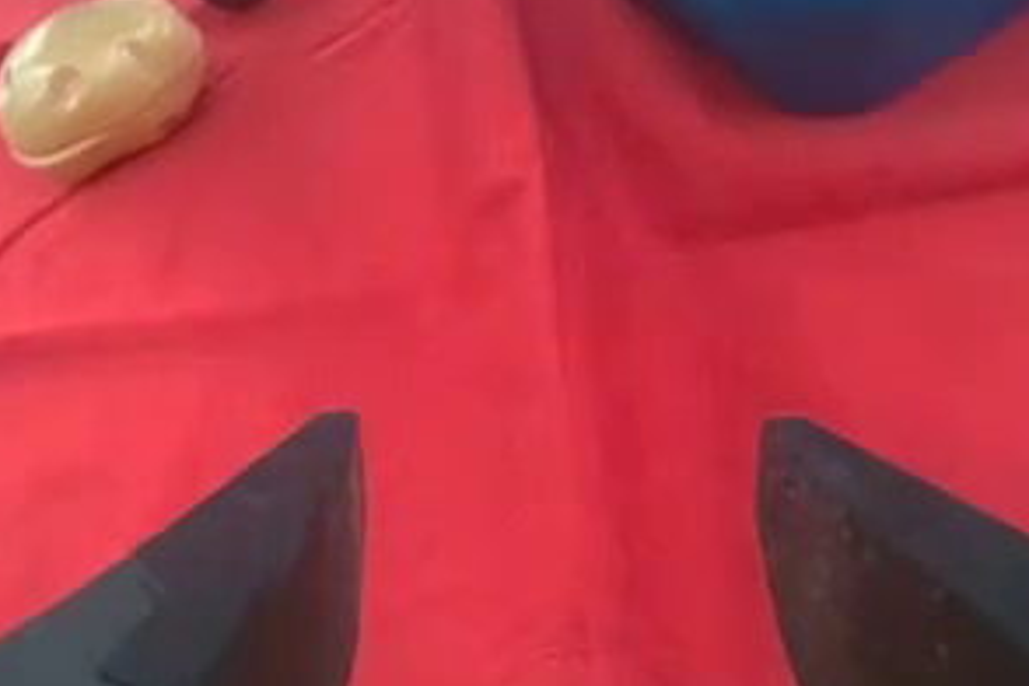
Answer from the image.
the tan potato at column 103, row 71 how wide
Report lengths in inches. roughly 2.2 inches
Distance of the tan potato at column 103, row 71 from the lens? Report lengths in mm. I'd estimate 287 millimeters.
